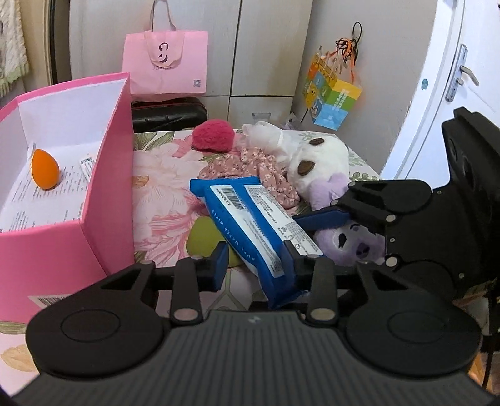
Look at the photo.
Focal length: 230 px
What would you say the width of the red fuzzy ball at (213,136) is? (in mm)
~61 millimeters
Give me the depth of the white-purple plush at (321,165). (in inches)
~9.4 inches
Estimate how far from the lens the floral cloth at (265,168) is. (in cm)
~25.0 centimeters
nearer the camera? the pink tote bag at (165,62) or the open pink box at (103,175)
the open pink box
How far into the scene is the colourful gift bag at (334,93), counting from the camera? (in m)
~0.699 meters
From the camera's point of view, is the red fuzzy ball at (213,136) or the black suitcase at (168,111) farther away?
the black suitcase
